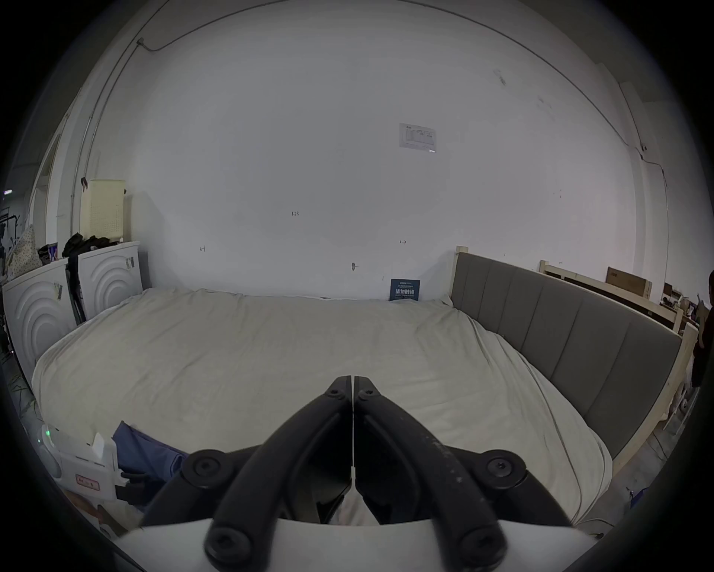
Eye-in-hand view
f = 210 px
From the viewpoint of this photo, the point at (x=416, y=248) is 116.0 centimeters away.
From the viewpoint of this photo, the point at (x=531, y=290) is 52.6 centimeters away.
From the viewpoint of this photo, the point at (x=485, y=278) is 80.6 centimeters away.
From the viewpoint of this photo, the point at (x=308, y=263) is 115.2 centimeters away.
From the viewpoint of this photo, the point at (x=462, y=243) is 116.3 centimeters away.
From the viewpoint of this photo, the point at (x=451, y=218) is 112.1 centimeters away.
